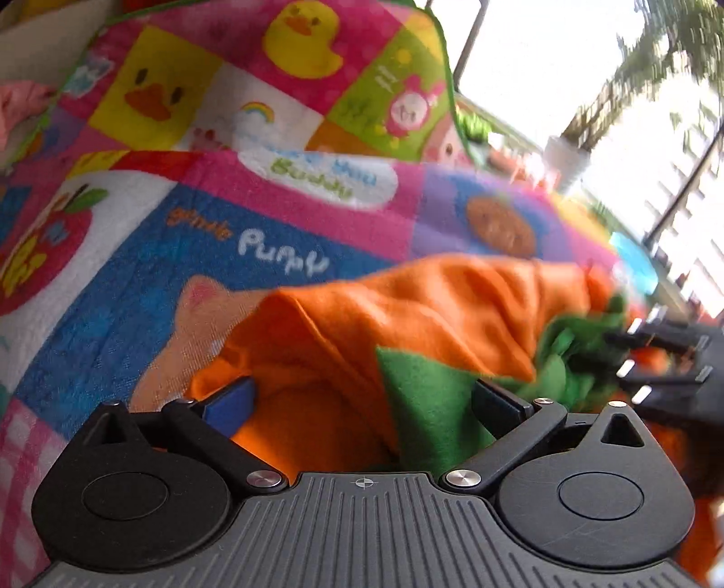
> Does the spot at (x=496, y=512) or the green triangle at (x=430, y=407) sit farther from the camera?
Out of the spot at (x=496, y=512) and the green triangle at (x=430, y=407), the one further from the camera is the green triangle at (x=430, y=407).
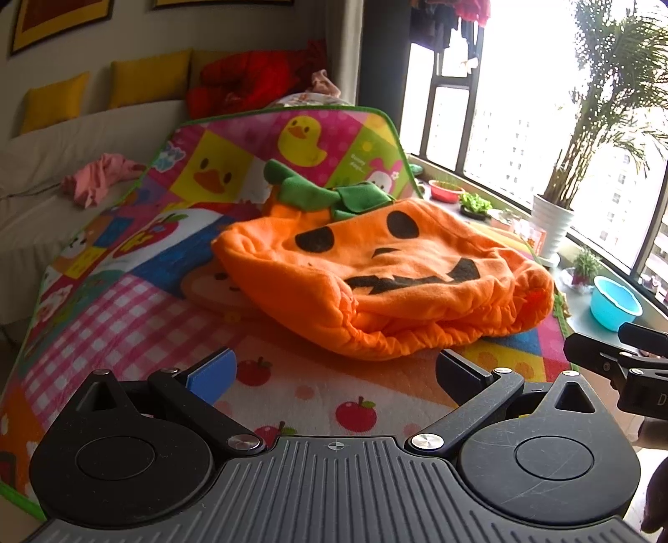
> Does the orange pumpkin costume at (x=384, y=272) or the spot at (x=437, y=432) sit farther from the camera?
Out of the orange pumpkin costume at (x=384, y=272) and the spot at (x=437, y=432), the one further from the camera is the orange pumpkin costume at (x=384, y=272).
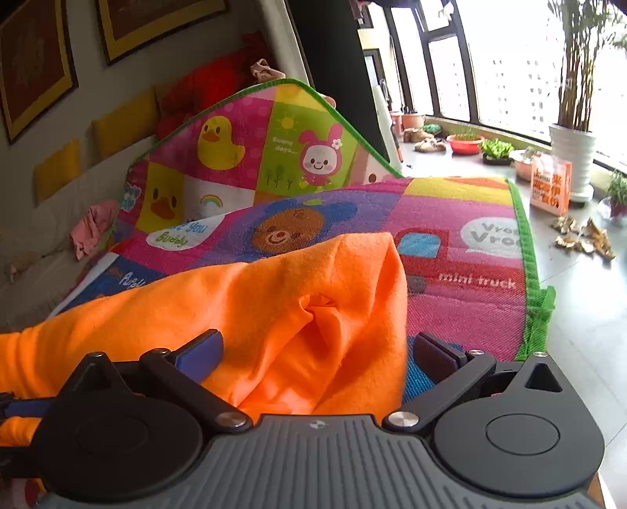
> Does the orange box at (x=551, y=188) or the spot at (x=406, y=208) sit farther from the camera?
Out of the orange box at (x=551, y=188) and the spot at (x=406, y=208), the one further from the camera is the orange box at (x=551, y=188).
